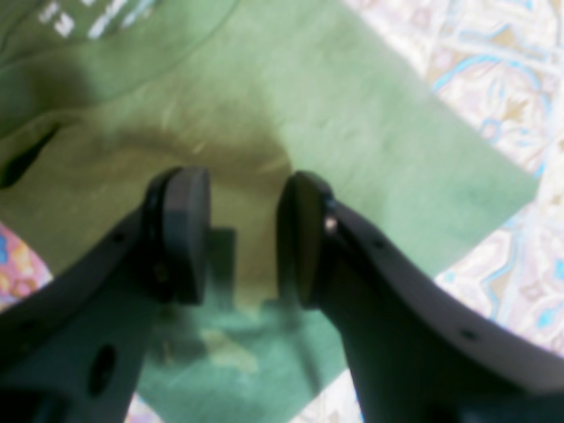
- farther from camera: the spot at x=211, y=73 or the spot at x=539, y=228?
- the spot at x=539, y=228
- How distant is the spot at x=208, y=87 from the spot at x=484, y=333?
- about 12.4 centimetres
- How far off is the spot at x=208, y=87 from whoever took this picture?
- about 13.5 centimetres
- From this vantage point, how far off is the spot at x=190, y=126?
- about 13.4 centimetres
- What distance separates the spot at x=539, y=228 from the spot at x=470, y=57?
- about 11.1 centimetres
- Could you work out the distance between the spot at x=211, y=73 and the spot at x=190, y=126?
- about 2.4 centimetres
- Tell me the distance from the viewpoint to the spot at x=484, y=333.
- about 5.8 centimetres
